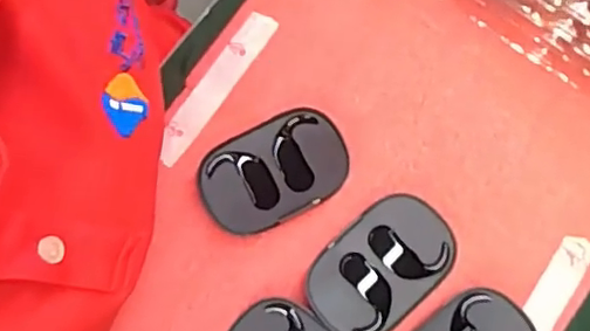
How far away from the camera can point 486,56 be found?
0.427m

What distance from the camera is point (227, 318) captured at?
39.6cm

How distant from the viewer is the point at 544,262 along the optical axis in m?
0.395

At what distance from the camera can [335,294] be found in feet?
1.272

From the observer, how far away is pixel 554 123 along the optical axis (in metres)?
0.419

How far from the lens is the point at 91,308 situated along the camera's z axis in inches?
12.57

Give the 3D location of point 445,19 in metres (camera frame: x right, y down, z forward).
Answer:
(0.097, -0.094, 0.435)

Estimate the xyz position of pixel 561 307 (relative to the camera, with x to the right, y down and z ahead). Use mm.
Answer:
(153, 82, 391)

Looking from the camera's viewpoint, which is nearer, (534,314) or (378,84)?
(534,314)

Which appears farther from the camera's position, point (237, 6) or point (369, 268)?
point (237, 6)

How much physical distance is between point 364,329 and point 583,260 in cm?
13.7

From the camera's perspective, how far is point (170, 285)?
16.02 inches

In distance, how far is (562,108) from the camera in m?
0.420

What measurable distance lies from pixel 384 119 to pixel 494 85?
73mm

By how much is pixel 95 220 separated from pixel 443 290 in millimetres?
196

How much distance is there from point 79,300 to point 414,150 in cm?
21.3

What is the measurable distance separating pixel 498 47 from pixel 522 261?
135mm

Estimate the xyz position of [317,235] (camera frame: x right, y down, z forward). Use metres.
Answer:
(0.014, 0.042, 0.406)

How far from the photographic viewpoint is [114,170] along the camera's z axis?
0.987ft

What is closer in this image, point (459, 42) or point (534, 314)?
point (534, 314)
